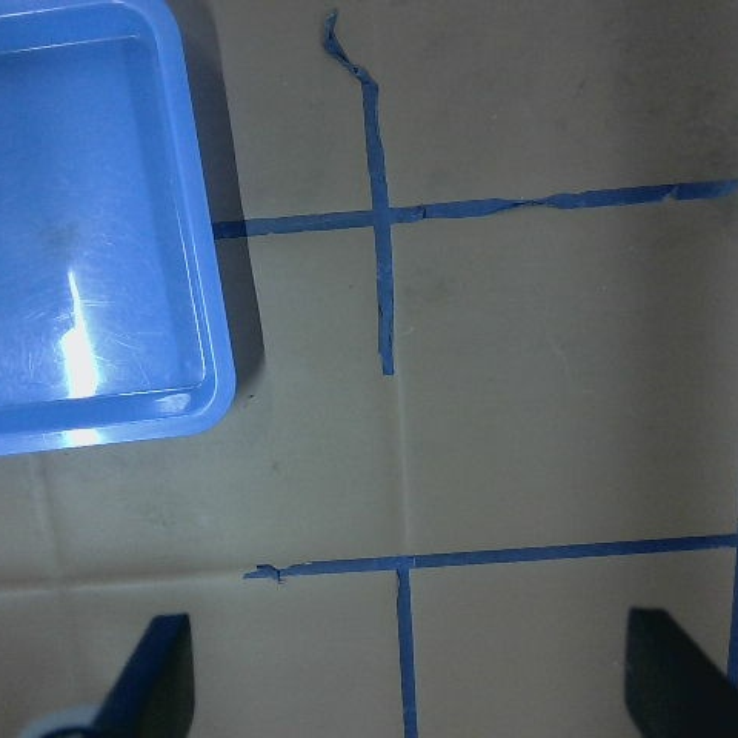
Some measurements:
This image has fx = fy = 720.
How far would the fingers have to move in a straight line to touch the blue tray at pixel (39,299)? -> 380mm
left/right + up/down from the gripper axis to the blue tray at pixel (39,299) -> 214mm left / 69mm up
